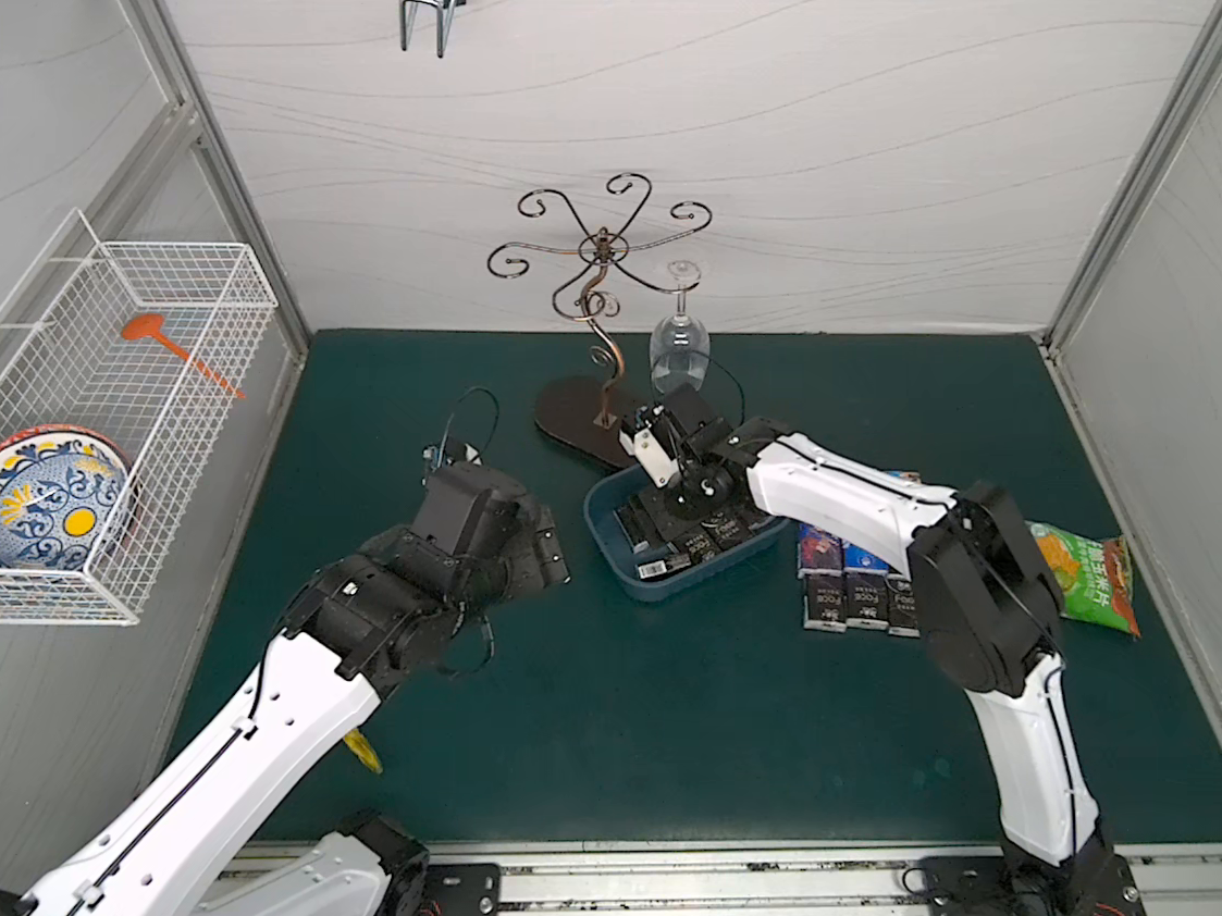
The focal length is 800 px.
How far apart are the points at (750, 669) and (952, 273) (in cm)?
66.0
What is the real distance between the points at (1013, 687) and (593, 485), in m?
0.541
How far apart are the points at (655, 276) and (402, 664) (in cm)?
47.7
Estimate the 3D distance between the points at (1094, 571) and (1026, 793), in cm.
39.5
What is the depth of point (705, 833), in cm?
79.6
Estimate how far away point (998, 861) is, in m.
0.774
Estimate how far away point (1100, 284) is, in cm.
116.1
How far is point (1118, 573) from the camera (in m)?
0.936
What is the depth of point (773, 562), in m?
0.997
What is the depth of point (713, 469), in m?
0.722
